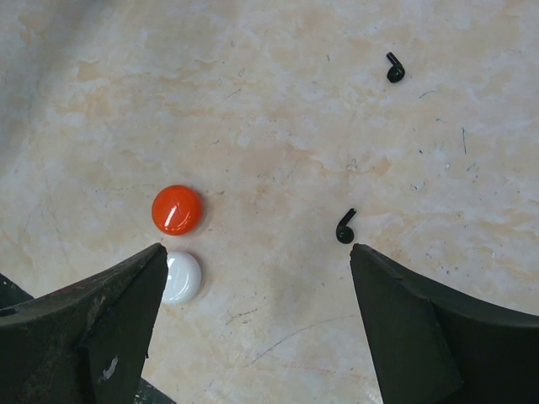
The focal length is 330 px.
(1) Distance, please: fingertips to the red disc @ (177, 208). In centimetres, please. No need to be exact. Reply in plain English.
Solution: The red disc @ (177, 208) sits 18 cm from the gripper's fingertips.
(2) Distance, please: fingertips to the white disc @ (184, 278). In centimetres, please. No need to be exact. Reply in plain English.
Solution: The white disc @ (184, 278) sits 17 cm from the gripper's fingertips.
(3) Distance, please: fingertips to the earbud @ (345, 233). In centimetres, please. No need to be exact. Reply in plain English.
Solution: The earbud @ (345, 233) sits 16 cm from the gripper's fingertips.
